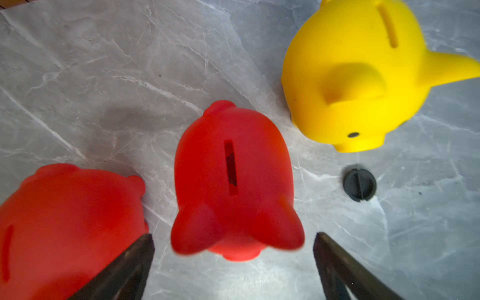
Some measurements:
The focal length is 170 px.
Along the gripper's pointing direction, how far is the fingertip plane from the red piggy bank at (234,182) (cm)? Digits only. 2.2
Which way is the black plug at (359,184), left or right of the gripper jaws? right
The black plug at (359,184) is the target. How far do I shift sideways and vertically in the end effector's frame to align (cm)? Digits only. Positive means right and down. [14.4, 3.5]
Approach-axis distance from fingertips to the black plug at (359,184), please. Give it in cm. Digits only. 9.2
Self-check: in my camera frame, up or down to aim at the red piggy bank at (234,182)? up
